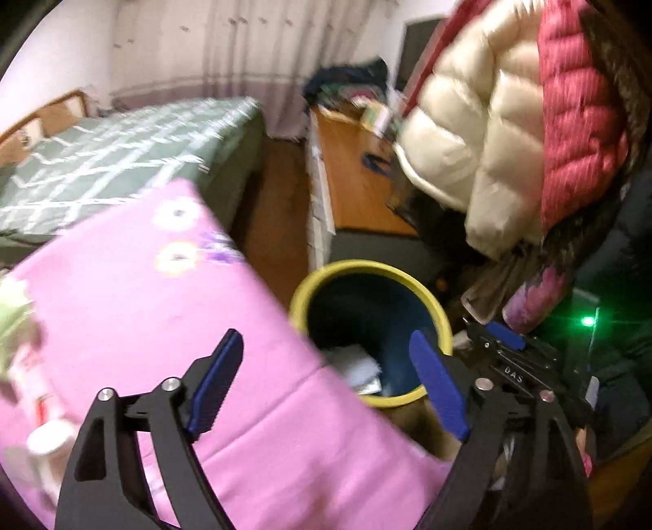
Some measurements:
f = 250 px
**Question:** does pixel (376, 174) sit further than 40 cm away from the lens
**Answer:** yes

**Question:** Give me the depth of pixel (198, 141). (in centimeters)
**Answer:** 92.7

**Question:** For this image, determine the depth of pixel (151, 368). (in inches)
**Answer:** 7.5

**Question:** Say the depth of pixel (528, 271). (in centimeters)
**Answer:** 34.0

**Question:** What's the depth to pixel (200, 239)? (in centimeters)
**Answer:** 30.8

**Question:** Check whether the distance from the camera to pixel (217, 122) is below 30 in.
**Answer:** no

